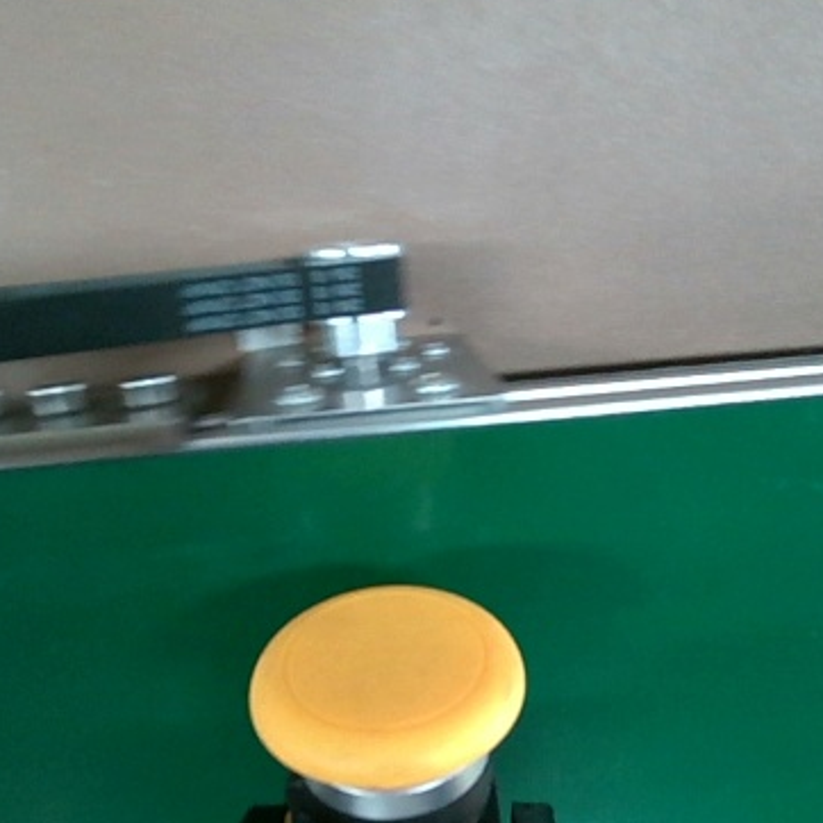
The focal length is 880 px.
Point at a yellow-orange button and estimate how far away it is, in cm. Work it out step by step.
Pixel: (385, 687)
Edge pixels: (251, 687), (524, 687)
Size in the image = 524 - 251 = 273 px
True size ≈ 3.9 cm
Distance = focal length × true size / size in the image = 880 × 3.9 / 273 = 12.6 cm
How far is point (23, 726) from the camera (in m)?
0.16
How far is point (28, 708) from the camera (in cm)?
16.0
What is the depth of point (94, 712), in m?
0.16
